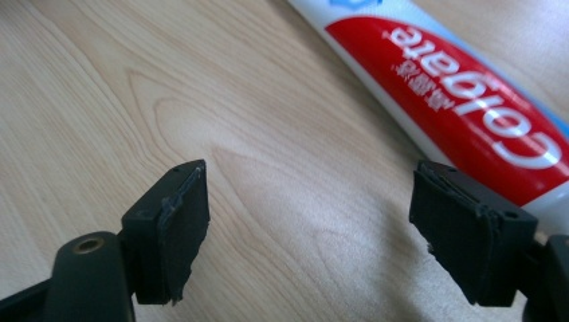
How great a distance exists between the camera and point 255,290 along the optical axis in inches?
4.14

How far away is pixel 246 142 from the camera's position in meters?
0.133

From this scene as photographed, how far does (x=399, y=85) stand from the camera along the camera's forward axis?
0.113 meters

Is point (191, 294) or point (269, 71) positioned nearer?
point (191, 294)

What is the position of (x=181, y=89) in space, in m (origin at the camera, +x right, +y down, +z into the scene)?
(-0.052, -0.037, 0.150)

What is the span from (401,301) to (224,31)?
0.159 metres

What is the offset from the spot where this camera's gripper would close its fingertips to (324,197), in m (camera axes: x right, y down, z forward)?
(0.008, 0.009, 0.007)

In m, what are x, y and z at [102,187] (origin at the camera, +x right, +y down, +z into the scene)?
(-0.079, 0.012, 0.127)

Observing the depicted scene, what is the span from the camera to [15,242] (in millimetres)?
117

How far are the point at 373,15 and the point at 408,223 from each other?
0.089 meters

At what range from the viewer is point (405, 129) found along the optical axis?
11.9 cm

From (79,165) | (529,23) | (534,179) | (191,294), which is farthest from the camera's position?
(529,23)

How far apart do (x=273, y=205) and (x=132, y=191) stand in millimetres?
61

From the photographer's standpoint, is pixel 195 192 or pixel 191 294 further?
pixel 191 294

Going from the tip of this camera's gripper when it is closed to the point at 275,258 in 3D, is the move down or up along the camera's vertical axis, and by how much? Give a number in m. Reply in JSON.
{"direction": "down", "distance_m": 0.030}

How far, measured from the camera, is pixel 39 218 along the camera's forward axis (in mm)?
122

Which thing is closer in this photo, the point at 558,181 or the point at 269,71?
the point at 558,181

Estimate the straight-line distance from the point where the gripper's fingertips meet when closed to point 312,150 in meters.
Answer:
0.021

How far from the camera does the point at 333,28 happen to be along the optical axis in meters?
0.138

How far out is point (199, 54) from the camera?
161 mm

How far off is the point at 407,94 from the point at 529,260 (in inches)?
2.70

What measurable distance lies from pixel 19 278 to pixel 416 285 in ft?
0.486

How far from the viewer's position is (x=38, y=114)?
0.147m

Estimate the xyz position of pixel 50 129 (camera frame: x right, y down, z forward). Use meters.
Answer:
(-0.115, -0.015, 0.142)

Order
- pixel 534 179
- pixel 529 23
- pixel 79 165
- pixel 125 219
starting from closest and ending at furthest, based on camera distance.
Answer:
pixel 125 219
pixel 534 179
pixel 79 165
pixel 529 23

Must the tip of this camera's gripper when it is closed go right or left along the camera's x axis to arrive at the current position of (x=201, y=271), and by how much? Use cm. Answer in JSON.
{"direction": "left", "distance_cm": 3.9}
